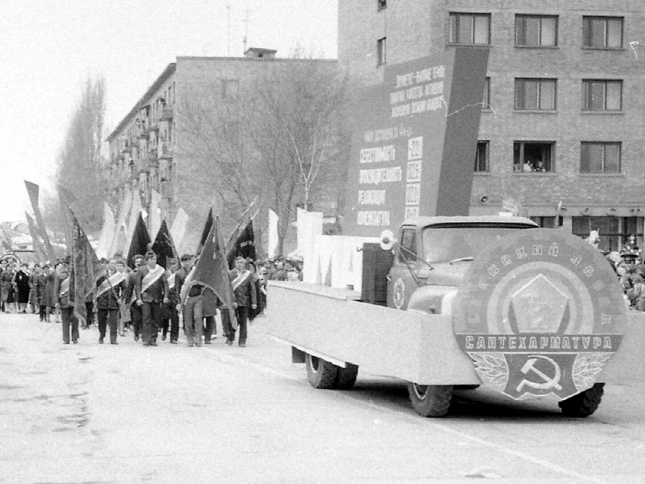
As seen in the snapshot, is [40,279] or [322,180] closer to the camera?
[40,279]

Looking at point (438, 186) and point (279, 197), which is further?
point (279, 197)

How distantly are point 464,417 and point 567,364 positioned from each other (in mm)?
1435

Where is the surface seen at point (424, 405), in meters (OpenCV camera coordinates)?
(1.06, 1.69, 12.32)

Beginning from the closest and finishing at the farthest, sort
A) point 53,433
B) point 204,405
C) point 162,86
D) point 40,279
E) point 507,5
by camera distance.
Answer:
point 53,433 < point 204,405 < point 40,279 < point 507,5 < point 162,86

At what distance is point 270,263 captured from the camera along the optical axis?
3866 cm

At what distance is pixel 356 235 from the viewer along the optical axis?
16.5 metres

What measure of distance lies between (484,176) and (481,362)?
42450 mm

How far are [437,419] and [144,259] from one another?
60.6 ft

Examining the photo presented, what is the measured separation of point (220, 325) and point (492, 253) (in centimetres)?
2541

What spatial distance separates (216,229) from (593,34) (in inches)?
578

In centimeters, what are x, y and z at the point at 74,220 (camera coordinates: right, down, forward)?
(-599, -52, 2883)

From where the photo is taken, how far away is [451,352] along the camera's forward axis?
11680mm

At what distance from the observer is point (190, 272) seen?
1064 inches

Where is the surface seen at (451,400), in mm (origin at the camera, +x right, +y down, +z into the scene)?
(1475, 1819, 13642)

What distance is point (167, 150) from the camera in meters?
69.2

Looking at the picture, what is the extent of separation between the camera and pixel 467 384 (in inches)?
470

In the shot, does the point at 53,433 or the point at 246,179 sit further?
the point at 246,179

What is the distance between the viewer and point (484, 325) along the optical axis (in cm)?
1158

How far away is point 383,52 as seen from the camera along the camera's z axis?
2005 inches

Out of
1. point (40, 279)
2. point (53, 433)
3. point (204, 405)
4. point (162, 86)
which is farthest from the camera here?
point (162, 86)

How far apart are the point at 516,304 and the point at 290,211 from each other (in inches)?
1742

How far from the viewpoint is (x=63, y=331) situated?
26314 mm
